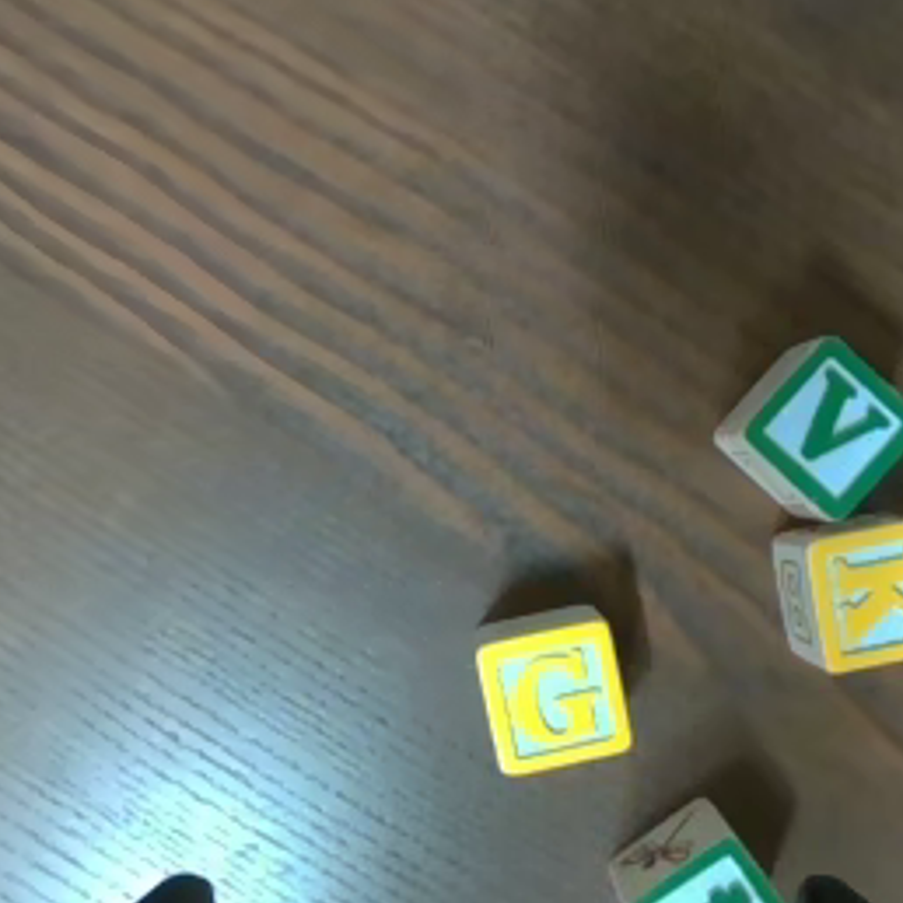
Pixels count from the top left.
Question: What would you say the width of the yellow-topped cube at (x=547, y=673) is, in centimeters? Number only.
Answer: 2.9

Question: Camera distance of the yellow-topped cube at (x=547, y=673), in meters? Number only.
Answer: 0.251

